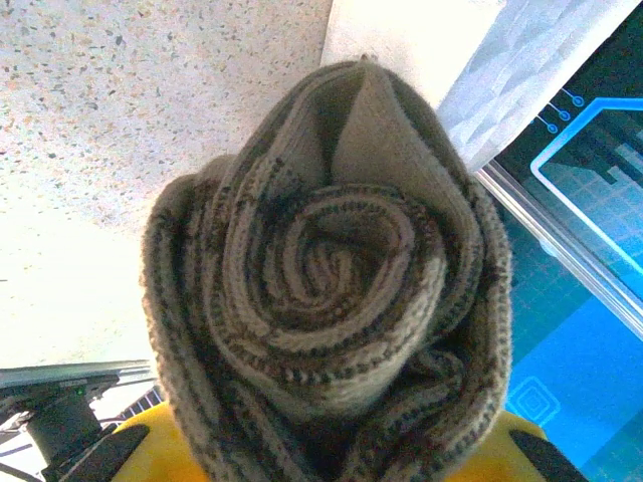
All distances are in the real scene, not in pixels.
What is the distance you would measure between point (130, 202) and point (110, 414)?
611 millimetres

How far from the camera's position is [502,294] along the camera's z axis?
0.06 meters

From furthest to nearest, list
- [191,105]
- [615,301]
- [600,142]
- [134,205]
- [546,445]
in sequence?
[615,301], [600,142], [134,205], [191,105], [546,445]

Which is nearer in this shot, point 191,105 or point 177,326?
point 177,326

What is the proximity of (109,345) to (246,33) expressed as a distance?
0.40 metres

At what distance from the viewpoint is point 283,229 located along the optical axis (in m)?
0.07

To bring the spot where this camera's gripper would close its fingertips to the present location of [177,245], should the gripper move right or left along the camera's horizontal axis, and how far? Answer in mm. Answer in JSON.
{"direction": "left", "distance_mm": 27}

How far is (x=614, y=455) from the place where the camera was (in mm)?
683

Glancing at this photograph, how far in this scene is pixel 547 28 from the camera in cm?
31.6

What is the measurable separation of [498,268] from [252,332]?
0.04 meters

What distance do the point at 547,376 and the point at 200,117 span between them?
2.496 feet

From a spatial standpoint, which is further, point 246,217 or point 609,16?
point 609,16

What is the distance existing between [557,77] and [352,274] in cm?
49.5

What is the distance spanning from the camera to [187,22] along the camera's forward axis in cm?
20.2

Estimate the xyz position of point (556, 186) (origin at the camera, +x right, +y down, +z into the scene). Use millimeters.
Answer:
(428, -99, 708)

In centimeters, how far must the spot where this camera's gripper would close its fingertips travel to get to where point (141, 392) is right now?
76.8

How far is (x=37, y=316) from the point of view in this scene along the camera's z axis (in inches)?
12.49

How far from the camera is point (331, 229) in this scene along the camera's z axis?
0.07m

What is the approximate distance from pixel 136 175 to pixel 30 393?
12.17 inches

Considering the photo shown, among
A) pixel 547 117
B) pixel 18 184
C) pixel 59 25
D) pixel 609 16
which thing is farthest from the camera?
pixel 547 117

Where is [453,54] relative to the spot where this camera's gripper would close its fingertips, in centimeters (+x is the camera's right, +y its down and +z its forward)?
(6.5, -12.7, 10.1)

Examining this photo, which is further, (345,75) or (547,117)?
(547,117)

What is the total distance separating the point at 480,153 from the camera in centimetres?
53.0

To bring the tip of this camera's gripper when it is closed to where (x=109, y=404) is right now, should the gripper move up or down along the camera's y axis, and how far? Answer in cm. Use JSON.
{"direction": "down", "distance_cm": 24.7}

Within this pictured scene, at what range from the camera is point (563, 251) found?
0.76m

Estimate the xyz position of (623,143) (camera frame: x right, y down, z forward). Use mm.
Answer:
(428, -138, 548)

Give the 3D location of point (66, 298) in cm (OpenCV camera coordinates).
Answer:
(-21.4, 4.9, 32.5)
